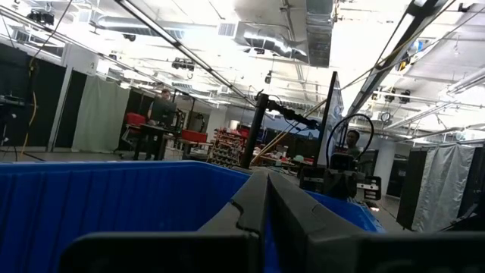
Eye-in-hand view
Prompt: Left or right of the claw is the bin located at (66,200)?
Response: Left.

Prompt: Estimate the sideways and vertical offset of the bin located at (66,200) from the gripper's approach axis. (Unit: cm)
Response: 24.7 cm left, then 13.2 cm down.

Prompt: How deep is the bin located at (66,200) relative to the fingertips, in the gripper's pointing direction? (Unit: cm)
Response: About 17.7 cm.

